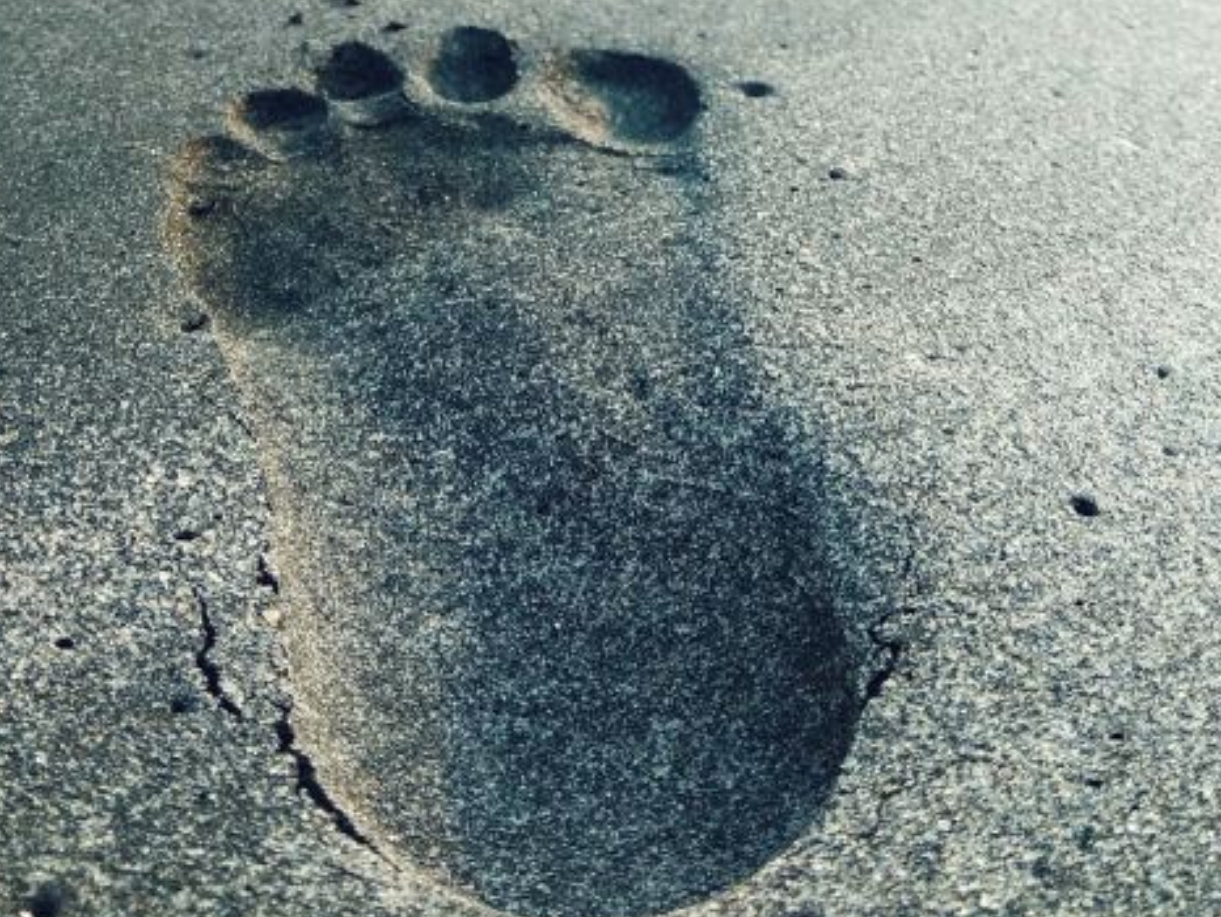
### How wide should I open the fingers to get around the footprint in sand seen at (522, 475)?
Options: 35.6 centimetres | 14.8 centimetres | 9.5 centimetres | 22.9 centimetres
9.5 centimetres

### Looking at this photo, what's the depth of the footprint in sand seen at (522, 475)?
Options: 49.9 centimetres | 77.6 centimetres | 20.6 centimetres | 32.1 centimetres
49.9 centimetres

